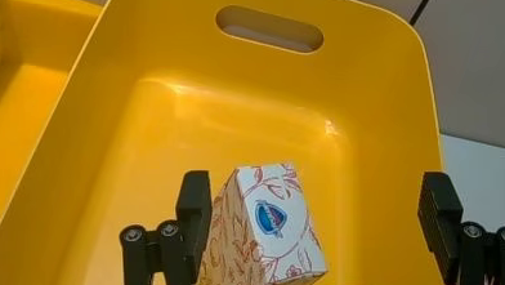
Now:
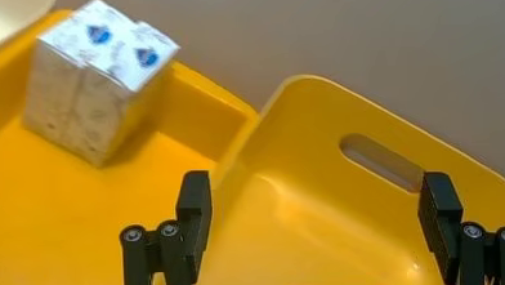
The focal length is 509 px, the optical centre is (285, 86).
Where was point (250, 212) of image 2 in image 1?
[147, 119]
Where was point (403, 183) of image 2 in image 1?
[299, 47]
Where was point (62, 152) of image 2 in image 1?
out of view
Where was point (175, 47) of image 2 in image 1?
out of view
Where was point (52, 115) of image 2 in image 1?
out of view
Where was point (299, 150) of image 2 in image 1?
[179, 41]
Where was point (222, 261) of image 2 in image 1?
[126, 176]
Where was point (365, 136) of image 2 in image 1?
[239, 7]
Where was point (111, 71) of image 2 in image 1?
out of view
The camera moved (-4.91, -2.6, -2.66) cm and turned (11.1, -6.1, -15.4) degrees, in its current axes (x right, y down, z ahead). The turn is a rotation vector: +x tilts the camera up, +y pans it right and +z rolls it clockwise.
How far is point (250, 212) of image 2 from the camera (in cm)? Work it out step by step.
Match in image 1: (147, 119)
Lens distortion: small
With the camera's turn undone = (147, 119) rotated by (-11.1, 6.1, 15.4) degrees = (184, 186)
Shift in x = 184 - 250 = -66 px
Pixels from centre = 184 - 285 = -101 px
Depth = (focal length × move right - pixels from centre × move ahead) / shift = (509 × (-4.91) - (-101) × (-2.66)) / (-66) = (-2499.19 - 268.66) / (-66) = -2767.85 / (-66) = 41.9 cm
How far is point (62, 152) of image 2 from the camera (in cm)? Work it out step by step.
Match in image 1: out of view, so can't triangulate
Estimated depth ≈ 38.3 cm
